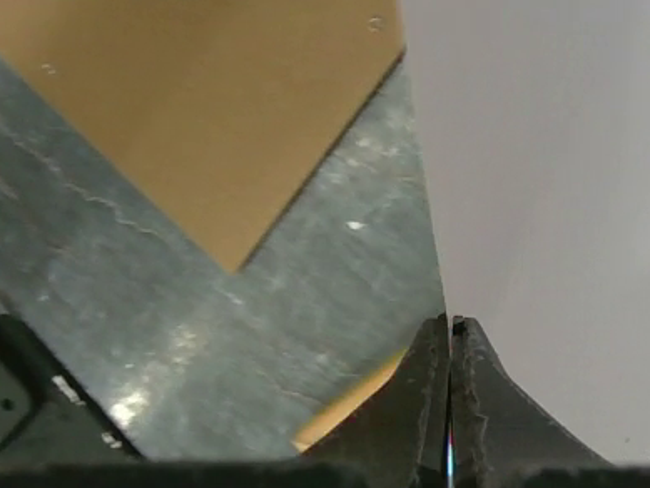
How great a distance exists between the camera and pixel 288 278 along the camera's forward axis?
0.299 metres

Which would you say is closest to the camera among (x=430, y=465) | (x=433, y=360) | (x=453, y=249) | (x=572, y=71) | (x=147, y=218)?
(x=430, y=465)

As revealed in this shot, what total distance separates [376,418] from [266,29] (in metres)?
0.214

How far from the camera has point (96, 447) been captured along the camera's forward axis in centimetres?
36.6

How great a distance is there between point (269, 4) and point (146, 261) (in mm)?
123

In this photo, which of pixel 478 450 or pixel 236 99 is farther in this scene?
pixel 236 99

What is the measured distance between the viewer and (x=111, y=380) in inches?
13.93

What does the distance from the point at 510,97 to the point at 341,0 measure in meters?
0.071

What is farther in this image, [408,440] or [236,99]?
[236,99]

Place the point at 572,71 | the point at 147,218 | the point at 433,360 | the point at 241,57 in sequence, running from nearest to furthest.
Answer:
the point at 433,360
the point at 572,71
the point at 241,57
the point at 147,218

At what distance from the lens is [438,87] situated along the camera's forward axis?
0.253 metres

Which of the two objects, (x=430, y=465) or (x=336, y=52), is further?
(x=336, y=52)

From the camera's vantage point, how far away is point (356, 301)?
0.288 m

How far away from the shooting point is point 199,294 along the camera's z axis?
12.62 inches

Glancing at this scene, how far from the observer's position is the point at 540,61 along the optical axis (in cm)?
23.5

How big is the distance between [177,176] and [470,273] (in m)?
0.128

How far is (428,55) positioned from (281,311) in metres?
0.120

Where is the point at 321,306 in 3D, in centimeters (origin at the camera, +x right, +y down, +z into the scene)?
(0.0, 2.5, 29.6)

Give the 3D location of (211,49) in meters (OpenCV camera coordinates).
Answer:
(-0.042, -0.075, 0.290)

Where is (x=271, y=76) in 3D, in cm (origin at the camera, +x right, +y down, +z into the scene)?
(-1.9, -6.3, 28.2)

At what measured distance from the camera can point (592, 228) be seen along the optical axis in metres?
0.238

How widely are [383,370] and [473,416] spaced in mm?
198

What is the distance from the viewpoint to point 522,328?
0.838 ft
